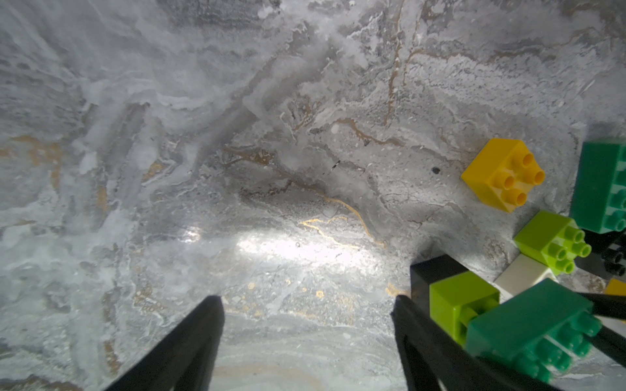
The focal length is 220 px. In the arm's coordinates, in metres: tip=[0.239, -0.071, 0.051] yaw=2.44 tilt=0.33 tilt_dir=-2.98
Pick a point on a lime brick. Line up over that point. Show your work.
Lime brick: at (464, 296)
Spot straight below the gripper: (293, 257)
Error right in the picture ~ 0.094 m
Error up in the picture ~ -0.016 m
Picture right, in the arm's axes = (cos(yaw), sin(yaw)) = (cos(2.44), sin(2.44)) = (-0.764, 0.645)
Picture up, in the arm's axes = (-sin(yaw), cos(yaw)) = (-0.645, -0.764)
Move = error right * picture right + error up * picture up = 0.094 * (-0.764, 0.645) + (-0.016) * (-0.645, -0.764) = (-0.061, 0.073) m
New position = tip + move = (0.239, -0.071) + (-0.061, 0.073) = (0.178, 0.002) m
Distance to move = sqrt((-0.061)**2 + 0.073**2) = 0.095 m
Lined up before the move (within 0.02 m)? 0.095 >= 0.02, so no
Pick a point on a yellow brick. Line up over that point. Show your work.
Yellow brick: at (503, 173)
Spot straight below the gripper: (293, 257)
Error right in the picture ~ 0.125 m
Error up in the picture ~ 0.048 m
Picture right, in the arm's axes = (cos(yaw), sin(yaw)) = (cos(2.44), sin(2.44)) = (-0.764, 0.645)
Picture up, in the arm's axes = (-sin(yaw), cos(yaw)) = (-0.645, -0.764)
Move = error right * picture right + error up * picture up = 0.125 * (-0.764, 0.645) + 0.048 * (-0.645, -0.764) = (-0.126, 0.044) m
New position = tip + move = (0.239, -0.071) + (-0.126, 0.044) = (0.113, -0.027) m
Distance to move = sqrt((-0.126)**2 + 0.044**2) = 0.133 m
Lined up before the move (within 0.02 m)? 0.133 >= 0.02, so no
